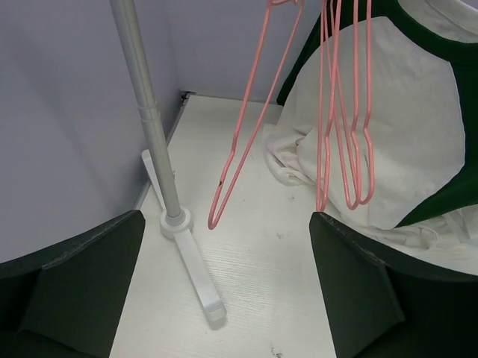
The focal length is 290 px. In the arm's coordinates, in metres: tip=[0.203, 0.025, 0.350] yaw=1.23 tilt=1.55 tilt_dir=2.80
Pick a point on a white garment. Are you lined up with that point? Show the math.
White garment: pixel (417, 132)
Where the gripper would land if it went straight down: (234, 341)
Gap right in the image ~ 0.283 m
Gap up in the image ~ 0.259 m
Image right, in the arm's axes = (cos(yaw), sin(yaw)) = (cos(1.23), sin(1.23)) = (0.334, 0.942)
Image up, in the arm's axes = (-sin(yaw), cos(yaw)) = (-0.942, 0.334)
Move = gap right * image right + gap up * image up = 0.283 * (0.334, 0.942) + 0.259 * (-0.942, 0.334) = (-0.149, 0.353) m
New position = tip + move = (0.203, 0.025) + (-0.149, 0.353) = (0.054, 0.378) m
Distance to move = sqrt((-0.149)**2 + 0.353**2) = 0.383 m
Lined up (within 0.02 m)? 0.383 >= 0.02, so no
